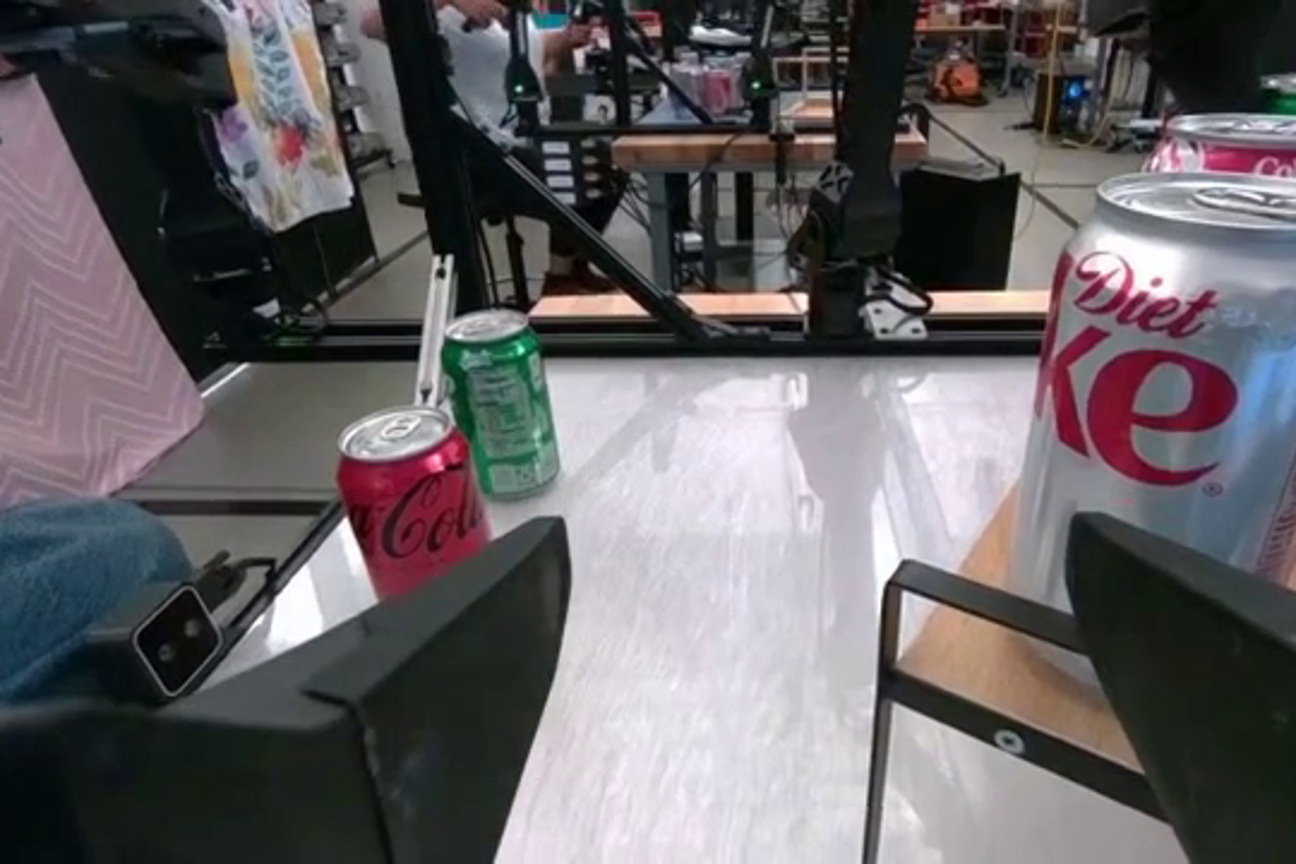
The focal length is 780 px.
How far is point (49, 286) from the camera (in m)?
2.449
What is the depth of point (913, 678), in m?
0.215
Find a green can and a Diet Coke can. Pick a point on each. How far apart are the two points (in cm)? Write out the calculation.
Green can: at (493, 361), depth ≈ 51.3 cm
Diet Coke can: at (1222, 296), depth ≈ 14.6 cm
Offset in the image plane ≈ 26.4 cm
Depth offset = 51.3 - 14.6 = 36.7 cm
Straight-line distance = √(offset in the image plane² + depth offset²) = √(26.4² + 36.7²) = 45.2 cm
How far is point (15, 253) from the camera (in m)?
2.346
